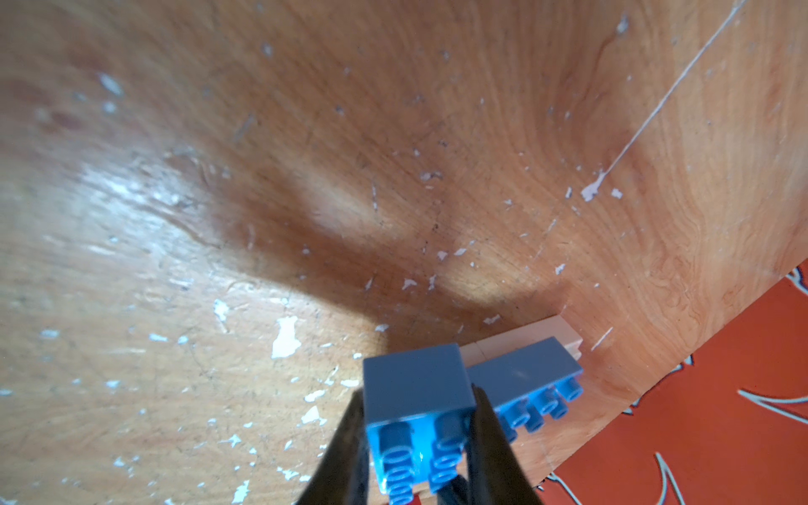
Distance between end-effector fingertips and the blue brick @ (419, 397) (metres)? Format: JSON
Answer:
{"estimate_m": 0.015}
